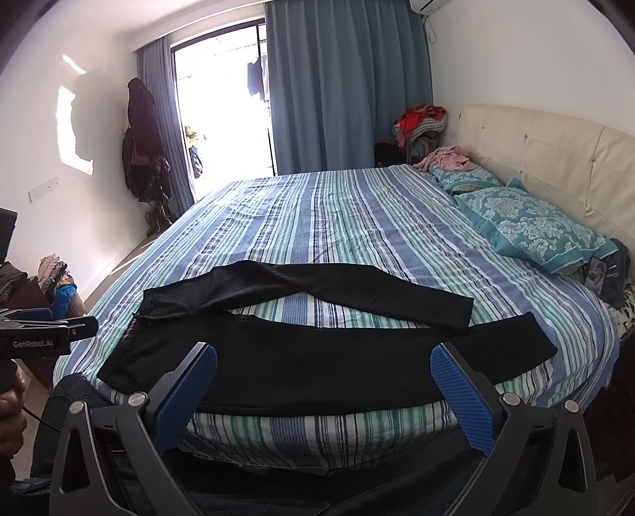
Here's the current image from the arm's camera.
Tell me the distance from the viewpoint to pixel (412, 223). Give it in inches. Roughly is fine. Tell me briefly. Close to 38 inches.
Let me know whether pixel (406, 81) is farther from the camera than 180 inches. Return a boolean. False
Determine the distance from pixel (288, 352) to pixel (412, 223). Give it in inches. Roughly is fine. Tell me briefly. approx 29 inches
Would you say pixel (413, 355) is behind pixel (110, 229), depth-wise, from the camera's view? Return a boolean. False
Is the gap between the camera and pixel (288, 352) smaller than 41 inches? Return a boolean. True
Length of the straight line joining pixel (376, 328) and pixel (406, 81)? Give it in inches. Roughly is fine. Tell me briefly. Roughly 115 inches in a straight line.
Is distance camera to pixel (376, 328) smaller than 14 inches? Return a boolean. False
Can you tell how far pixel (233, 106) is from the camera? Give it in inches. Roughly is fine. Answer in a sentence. It's about 118 inches away.
